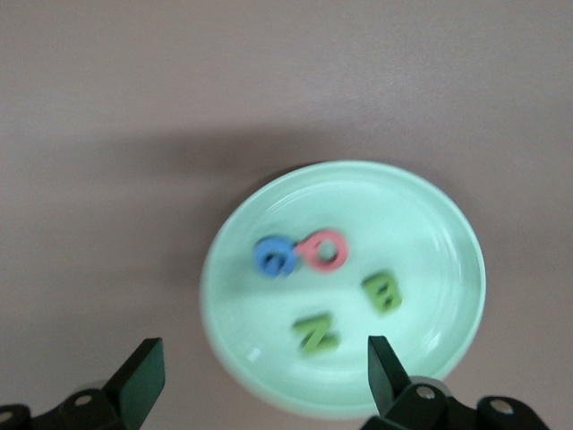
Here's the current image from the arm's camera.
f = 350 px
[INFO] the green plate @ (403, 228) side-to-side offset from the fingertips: right: 94 millimeters
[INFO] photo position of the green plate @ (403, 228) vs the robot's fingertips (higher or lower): higher
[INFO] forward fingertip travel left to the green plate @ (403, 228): 90 millimeters
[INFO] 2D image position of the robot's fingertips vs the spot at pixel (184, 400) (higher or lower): higher
